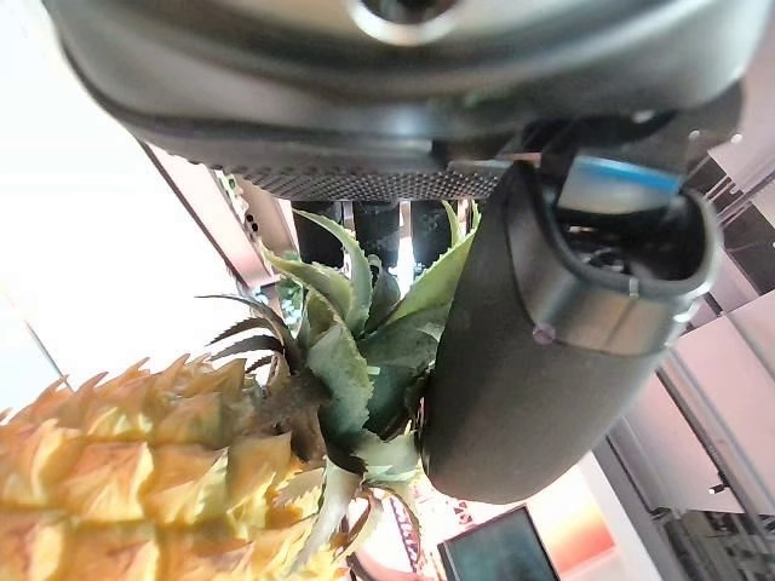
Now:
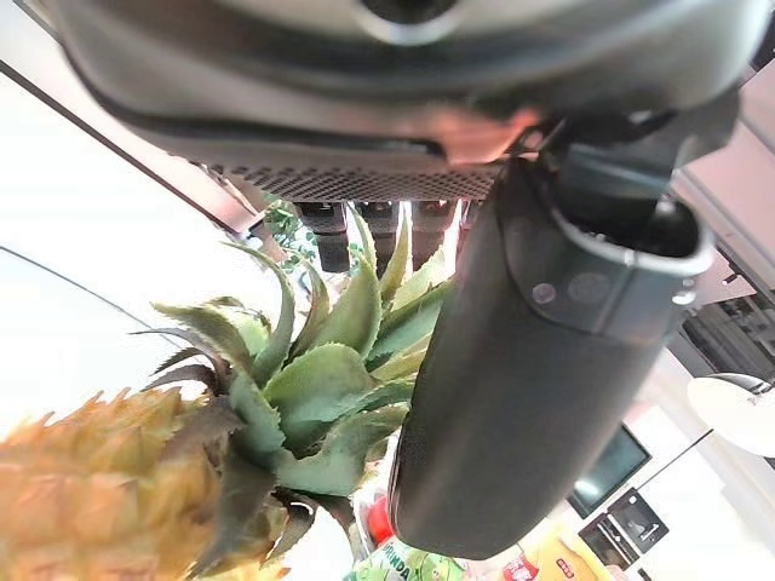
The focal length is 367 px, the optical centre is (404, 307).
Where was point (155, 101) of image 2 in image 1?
on the gripper
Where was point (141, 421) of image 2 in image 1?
moved
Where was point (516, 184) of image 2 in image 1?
on the gripper
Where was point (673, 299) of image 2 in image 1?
on the gripper
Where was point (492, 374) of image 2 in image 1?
on the gripper
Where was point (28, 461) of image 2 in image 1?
moved
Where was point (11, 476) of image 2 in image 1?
moved
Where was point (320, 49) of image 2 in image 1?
on the gripper
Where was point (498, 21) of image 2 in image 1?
on the gripper
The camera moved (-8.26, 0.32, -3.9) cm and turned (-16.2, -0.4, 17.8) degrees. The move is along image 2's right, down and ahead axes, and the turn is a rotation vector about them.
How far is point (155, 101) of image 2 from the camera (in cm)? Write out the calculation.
In image 1: it moves with the camera, so can't triangulate
Depth ≈ 4.9 cm
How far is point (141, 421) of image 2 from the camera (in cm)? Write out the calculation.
In image 1: it moved, so can't triangulate
Depth ≈ 9.7 cm
